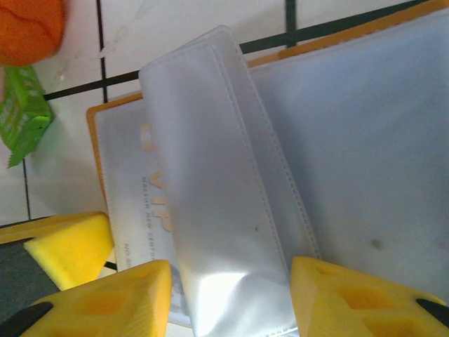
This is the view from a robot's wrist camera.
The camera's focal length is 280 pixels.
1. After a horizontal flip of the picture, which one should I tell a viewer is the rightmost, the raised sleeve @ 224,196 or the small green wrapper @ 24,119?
The small green wrapper
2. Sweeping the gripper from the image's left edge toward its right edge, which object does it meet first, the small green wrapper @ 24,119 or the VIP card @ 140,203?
The small green wrapper
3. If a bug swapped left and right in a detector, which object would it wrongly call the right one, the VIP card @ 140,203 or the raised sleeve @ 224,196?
The VIP card
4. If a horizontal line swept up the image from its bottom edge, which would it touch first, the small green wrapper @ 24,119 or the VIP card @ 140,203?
The VIP card
